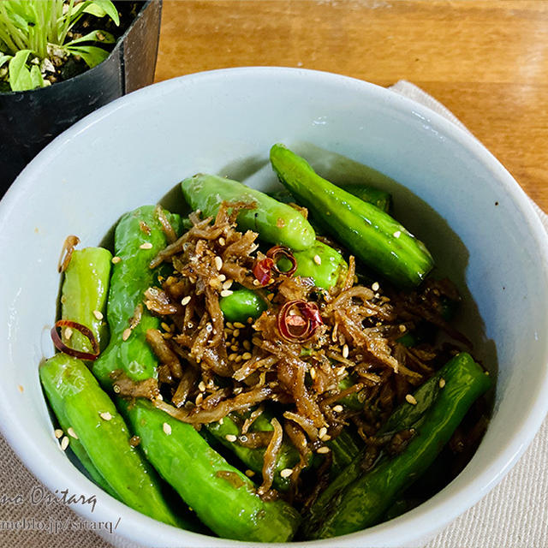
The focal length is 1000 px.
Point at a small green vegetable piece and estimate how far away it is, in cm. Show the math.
Location: (402, 467)
Edge pixels: (318, 538), (483, 372)
Size in the image = √((483 - 318)² + (538 - 372)²) = 234 px
Actual size ≈ 6.3 cm
Distance from the camera = focal length · actual size / size in the image = 1000 · 6.3 / 234 = 26.9 cm
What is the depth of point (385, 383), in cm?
28.8
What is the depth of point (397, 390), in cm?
28.7
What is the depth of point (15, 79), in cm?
31.5
